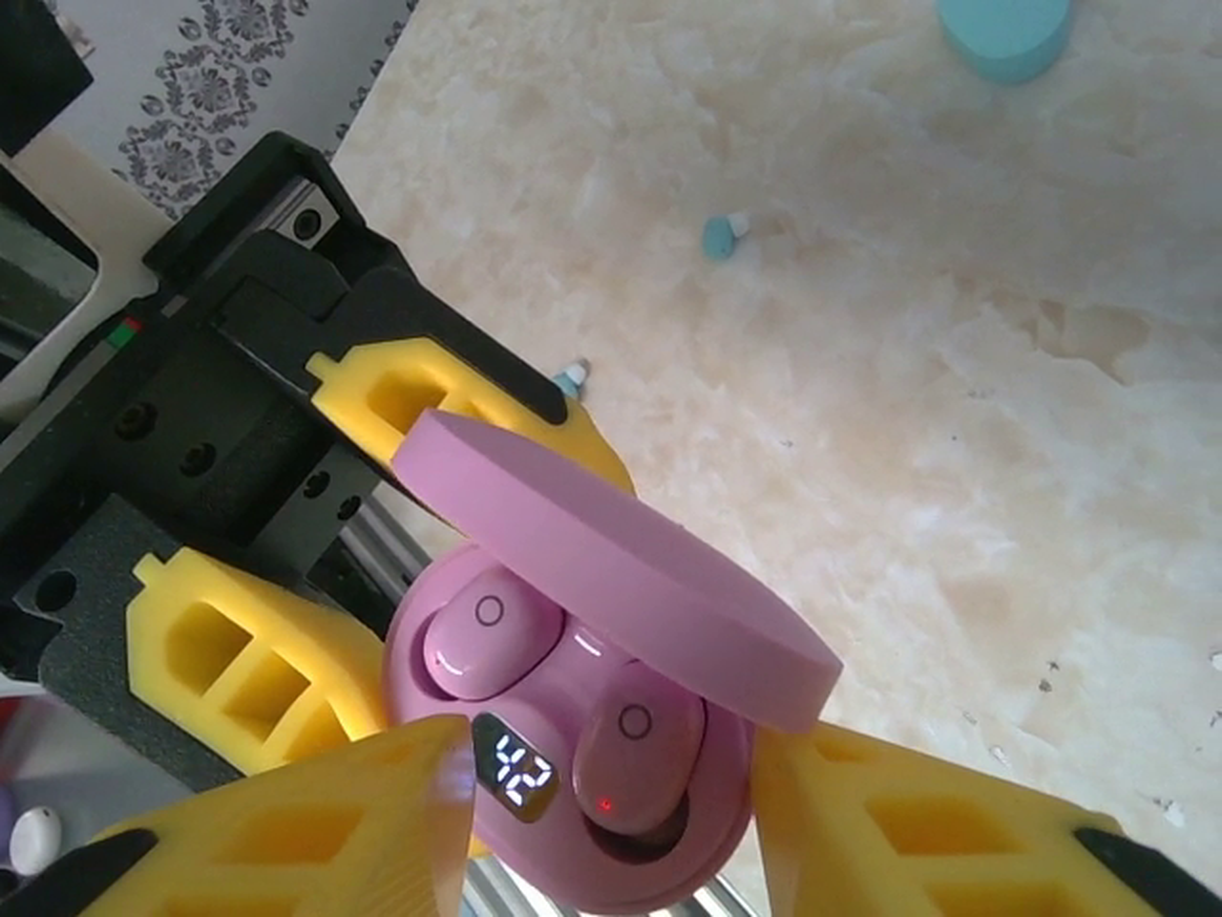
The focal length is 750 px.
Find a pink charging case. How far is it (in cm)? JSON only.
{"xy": [655, 640], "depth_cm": 7.1}
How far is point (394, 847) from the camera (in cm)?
6.3
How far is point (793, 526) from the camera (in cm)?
34.4
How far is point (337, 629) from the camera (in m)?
0.12
